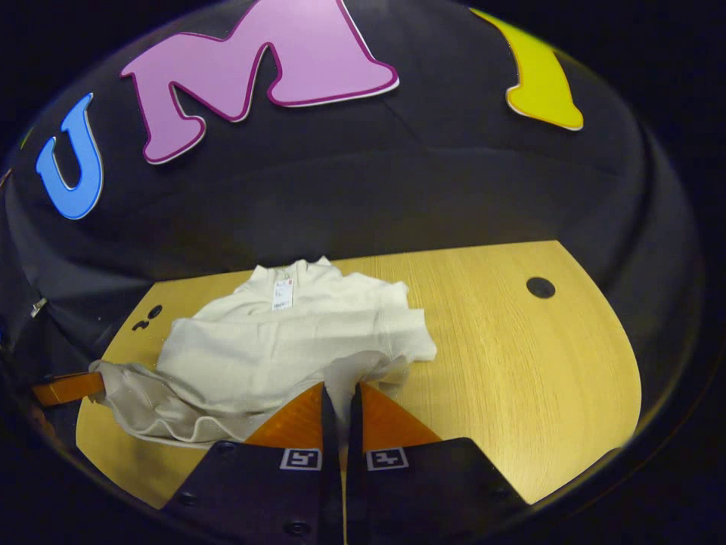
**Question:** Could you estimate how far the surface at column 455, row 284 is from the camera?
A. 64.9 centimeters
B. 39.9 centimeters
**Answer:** B

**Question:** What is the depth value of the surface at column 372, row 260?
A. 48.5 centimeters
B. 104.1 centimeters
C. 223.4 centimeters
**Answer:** A

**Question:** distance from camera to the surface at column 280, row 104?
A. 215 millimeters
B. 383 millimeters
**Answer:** A

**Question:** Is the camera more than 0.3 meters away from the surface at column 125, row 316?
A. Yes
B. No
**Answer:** A

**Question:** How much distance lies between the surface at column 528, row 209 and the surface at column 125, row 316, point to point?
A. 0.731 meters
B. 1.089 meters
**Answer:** B

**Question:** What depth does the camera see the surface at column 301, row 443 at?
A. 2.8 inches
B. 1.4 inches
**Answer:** A

